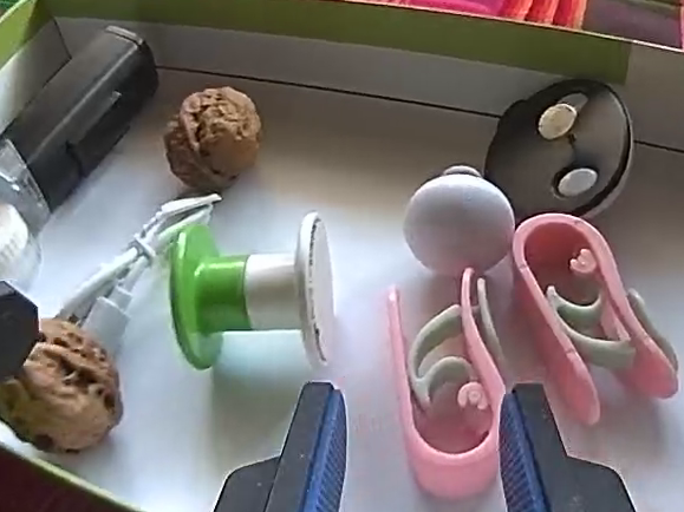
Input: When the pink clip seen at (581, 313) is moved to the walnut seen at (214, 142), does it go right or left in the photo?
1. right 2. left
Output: 2. left
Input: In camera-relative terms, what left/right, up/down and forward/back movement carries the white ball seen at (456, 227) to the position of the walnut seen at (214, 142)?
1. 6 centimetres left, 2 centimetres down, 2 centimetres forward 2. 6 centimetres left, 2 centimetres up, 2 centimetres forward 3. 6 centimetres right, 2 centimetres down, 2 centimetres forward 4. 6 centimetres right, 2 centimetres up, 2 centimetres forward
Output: 2. 6 centimetres left, 2 centimetres up, 2 centimetres forward
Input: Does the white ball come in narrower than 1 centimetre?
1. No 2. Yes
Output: 1. No
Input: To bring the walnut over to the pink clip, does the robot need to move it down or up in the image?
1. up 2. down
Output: 2. down
